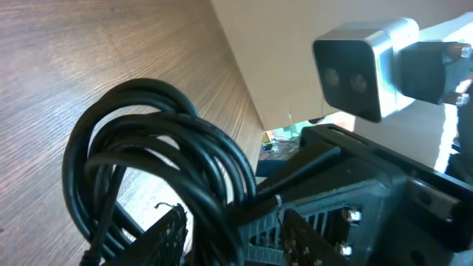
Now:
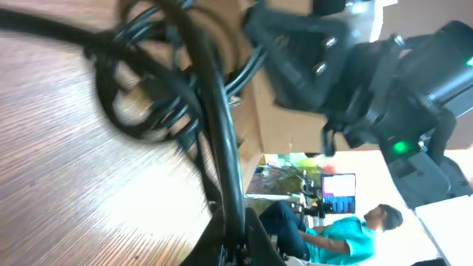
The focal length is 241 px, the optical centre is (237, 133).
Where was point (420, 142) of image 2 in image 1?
hidden
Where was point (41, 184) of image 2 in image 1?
[13, 227]
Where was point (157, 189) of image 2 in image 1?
[155, 196]
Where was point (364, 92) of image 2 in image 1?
moved
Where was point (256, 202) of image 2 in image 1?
hidden
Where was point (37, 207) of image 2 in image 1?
[14, 253]
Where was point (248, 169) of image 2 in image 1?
[252, 151]
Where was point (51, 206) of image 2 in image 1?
[32, 247]
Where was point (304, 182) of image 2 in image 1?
hidden
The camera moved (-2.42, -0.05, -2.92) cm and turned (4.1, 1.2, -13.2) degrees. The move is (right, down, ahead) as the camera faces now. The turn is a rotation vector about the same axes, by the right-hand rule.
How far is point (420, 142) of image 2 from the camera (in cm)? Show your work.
Match in image 1: hidden, so can't triangulate
Depth ≈ 23.8 cm
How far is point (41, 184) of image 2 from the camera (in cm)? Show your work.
Match in image 1: (13, 227)
Lens distortion: small
Corrected for the turn = (13, 227) rotated by (-4.1, -1.2, 13.2) degrees = (-20, 192)
Disparity in x = -20 − 41 = -61 px
Pixels from centre = -20 − 237 = -257 px
Depth = (focal length × move right − pixels from centre × move ahead) / disparity = (241 × (-2.42) − (-257) × (-2.92)) / (-61) = (-583.22 − 750.44) / (-61) = -1333.66 / (-61) = 21.9 cm
